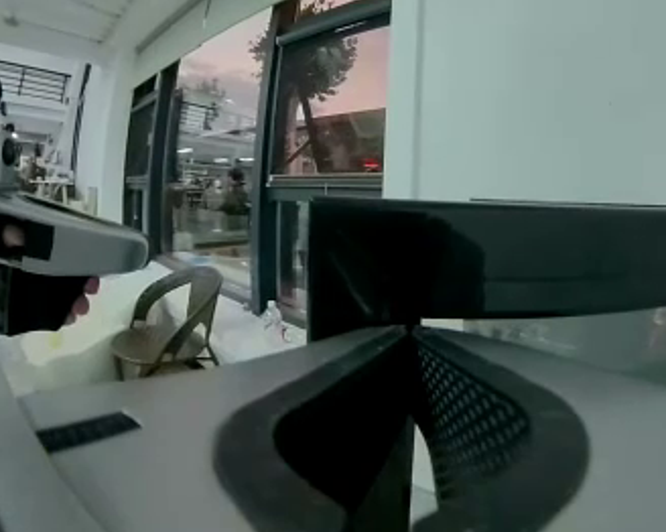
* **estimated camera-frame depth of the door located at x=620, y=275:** 9.6 cm.
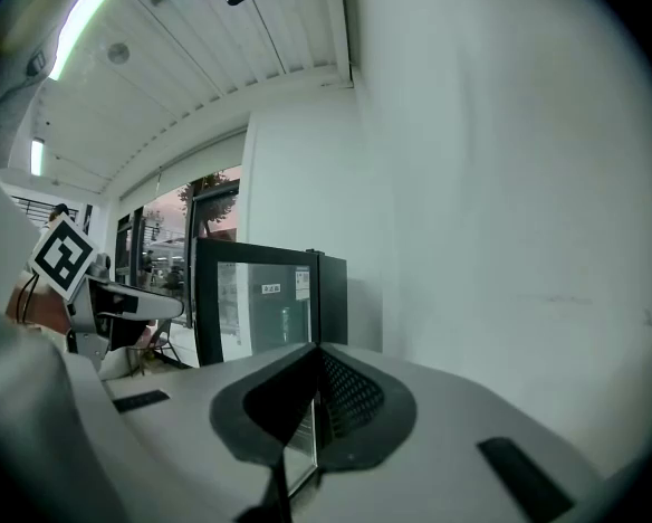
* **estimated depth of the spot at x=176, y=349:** 115.3 cm.
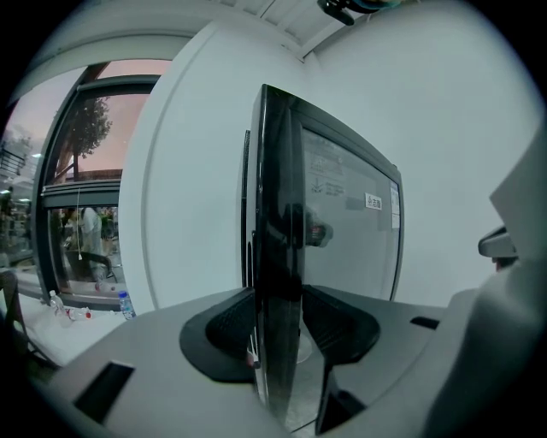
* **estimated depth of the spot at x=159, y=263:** 22.7 cm.
